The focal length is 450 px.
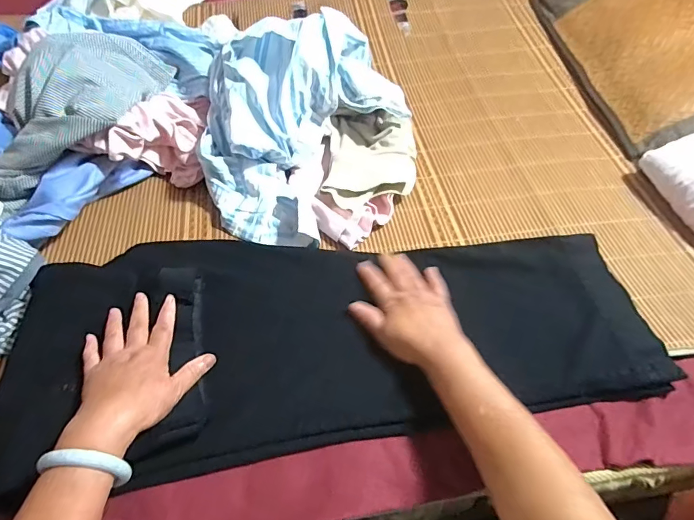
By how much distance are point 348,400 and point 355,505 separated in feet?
0.34

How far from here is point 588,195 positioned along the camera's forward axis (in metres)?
0.73

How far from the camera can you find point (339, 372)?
1.684 feet

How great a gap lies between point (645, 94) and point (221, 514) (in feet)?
2.96

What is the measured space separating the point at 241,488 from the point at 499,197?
555mm

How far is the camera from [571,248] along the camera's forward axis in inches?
24.81

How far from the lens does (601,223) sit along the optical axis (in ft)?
2.27

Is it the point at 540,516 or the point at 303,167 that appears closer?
the point at 540,516

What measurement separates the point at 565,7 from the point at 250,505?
3.726 feet

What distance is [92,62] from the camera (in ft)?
2.16

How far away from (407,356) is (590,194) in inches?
17.43

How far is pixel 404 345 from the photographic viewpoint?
1.650ft

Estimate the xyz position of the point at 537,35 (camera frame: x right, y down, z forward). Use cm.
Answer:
(41.0, -48.3, 103.3)

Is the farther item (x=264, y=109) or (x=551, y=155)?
(x=551, y=155)

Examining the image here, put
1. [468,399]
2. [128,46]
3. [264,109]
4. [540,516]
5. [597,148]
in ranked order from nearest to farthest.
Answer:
[540,516] < [468,399] < [264,109] < [128,46] < [597,148]

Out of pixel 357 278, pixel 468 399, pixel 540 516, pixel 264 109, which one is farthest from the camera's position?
pixel 264 109

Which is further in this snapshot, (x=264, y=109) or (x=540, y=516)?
(x=264, y=109)

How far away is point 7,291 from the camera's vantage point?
0.53 meters

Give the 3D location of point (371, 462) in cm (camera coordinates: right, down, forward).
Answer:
(2.5, 20.7, 45.1)

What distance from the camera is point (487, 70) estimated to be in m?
0.96

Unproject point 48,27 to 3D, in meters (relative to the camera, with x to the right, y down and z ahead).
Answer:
(-0.459, -0.354, 0.696)

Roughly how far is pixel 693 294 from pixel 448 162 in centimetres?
38.9

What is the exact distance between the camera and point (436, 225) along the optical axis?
0.68 m
